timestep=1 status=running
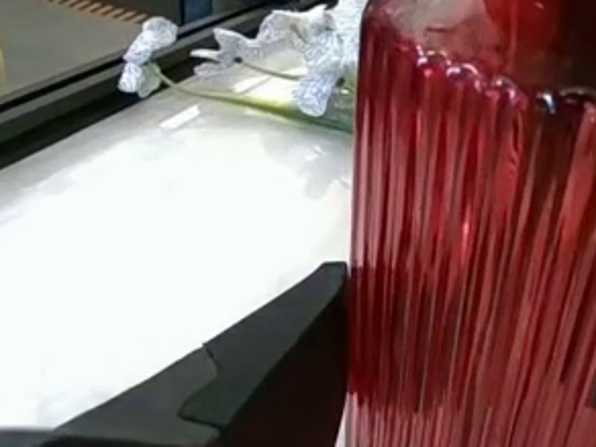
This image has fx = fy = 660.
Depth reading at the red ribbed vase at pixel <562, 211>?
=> Approximately 67 mm.
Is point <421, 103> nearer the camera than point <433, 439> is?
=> Yes
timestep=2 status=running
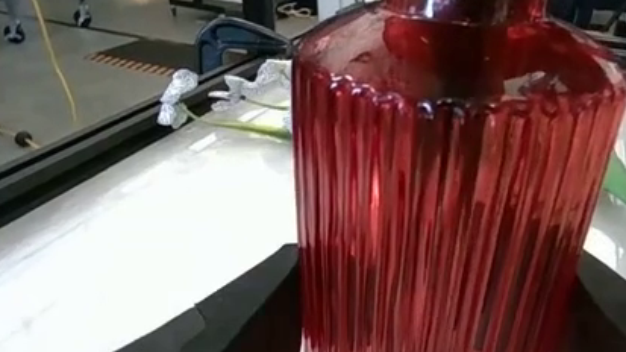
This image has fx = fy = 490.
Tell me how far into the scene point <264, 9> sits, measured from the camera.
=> Depth: 2266 mm.
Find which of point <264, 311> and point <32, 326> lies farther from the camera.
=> Farther: point <32, 326>
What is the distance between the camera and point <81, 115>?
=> Depth: 2402 mm.
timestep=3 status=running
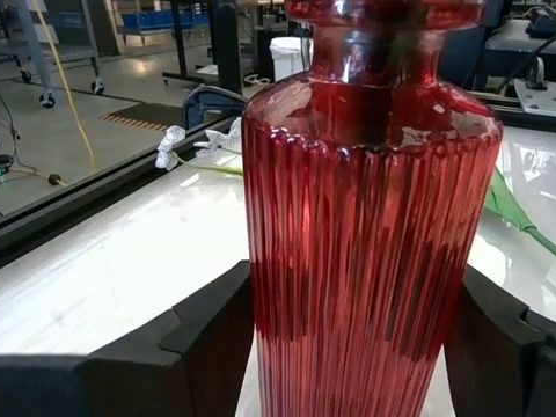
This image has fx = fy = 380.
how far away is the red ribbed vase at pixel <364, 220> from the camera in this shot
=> Estimated at 65 mm.
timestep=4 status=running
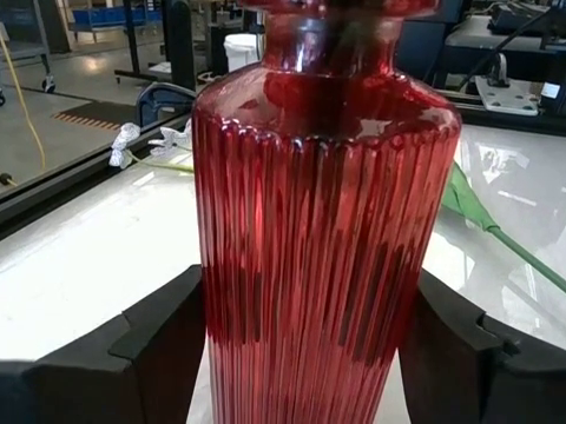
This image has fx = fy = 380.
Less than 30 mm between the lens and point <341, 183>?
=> No
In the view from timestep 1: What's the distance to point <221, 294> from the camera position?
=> Maybe 207 mm.
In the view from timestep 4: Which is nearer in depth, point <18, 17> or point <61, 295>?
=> Point <61, 295> is closer.
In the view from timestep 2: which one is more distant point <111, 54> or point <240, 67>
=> That would be point <111, 54>.
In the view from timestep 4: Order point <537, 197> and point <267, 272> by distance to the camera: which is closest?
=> Point <267, 272> is closer to the camera.
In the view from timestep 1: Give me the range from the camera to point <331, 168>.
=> Looks like 267 mm.
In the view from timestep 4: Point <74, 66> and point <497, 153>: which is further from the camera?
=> Point <74, 66> is further.
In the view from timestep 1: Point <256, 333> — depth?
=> 83 mm.
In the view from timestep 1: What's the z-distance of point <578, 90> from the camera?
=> Around 62 mm.
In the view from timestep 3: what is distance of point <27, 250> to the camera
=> 225 mm from the camera.
